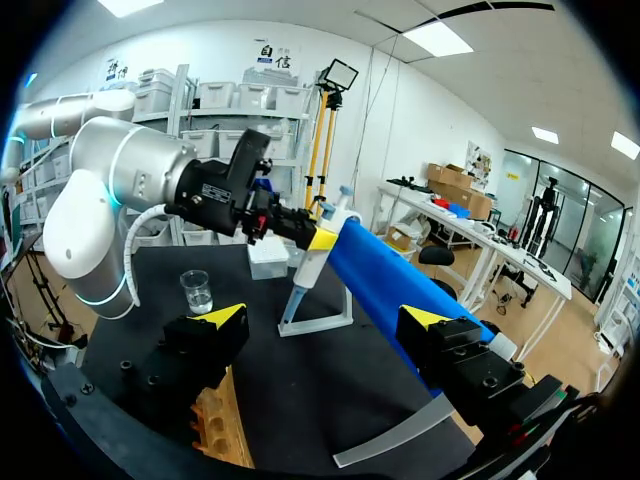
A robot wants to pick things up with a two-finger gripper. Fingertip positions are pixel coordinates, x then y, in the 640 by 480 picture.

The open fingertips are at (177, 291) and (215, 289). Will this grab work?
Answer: Yes

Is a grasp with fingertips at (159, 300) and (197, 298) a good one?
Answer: No

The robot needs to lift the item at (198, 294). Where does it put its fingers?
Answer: [[179, 292], [214, 284]]

